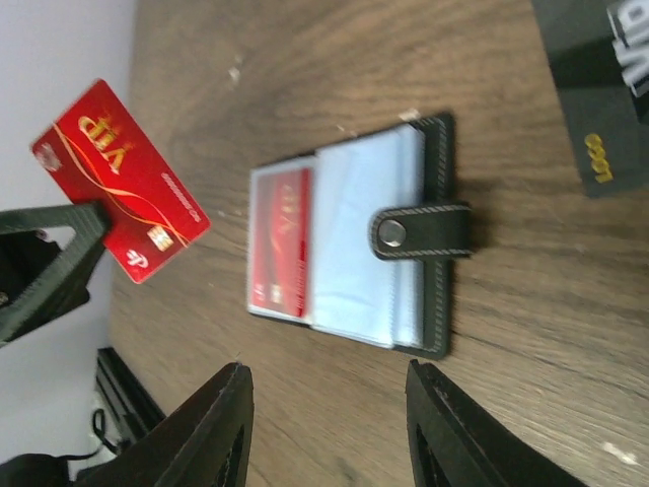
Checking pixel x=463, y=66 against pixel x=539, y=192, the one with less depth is pixel x=539, y=192.
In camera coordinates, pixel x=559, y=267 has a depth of 13.4 centimeters.
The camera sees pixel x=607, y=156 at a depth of 12.4 centimeters.
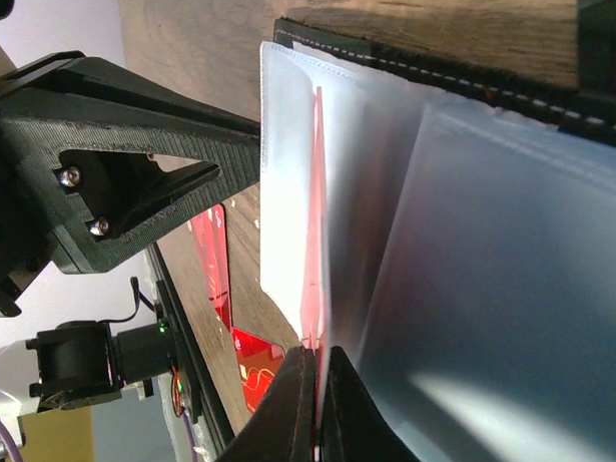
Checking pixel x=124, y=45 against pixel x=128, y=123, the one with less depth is pixel x=128, y=123.
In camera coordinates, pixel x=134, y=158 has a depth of 15.9 centimeters.
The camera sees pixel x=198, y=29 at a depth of 21.0 centimeters.
